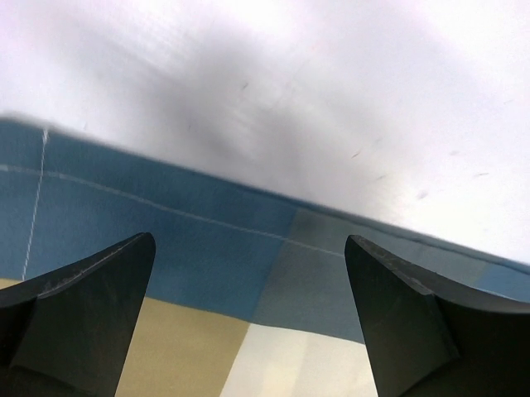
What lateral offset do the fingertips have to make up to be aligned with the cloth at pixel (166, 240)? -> 4.5 cm left
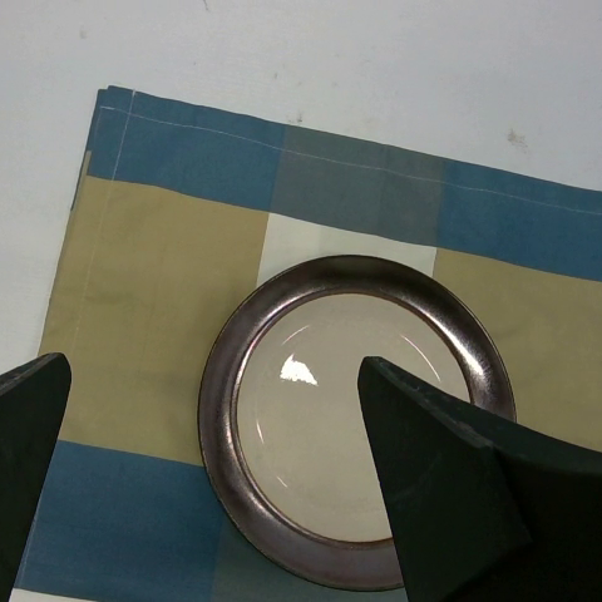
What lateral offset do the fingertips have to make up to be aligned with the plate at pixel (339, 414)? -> 8.1 cm right
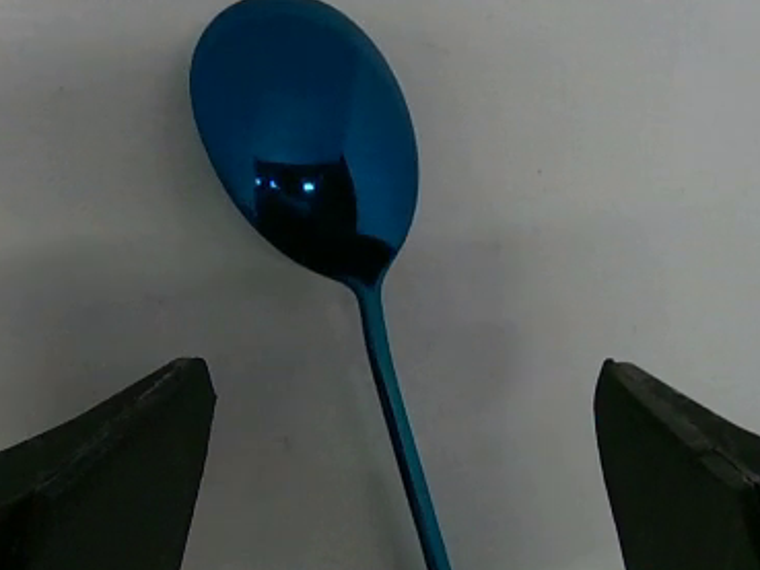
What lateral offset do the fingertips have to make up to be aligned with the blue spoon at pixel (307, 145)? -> 1.7 cm left
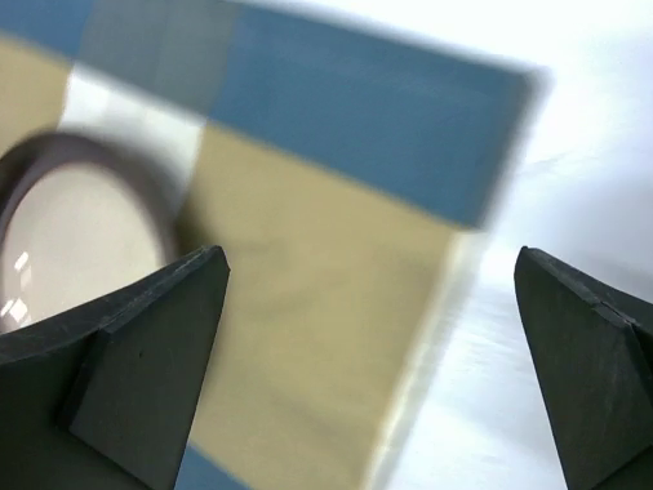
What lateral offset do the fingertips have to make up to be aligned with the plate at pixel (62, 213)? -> 22.0 cm left
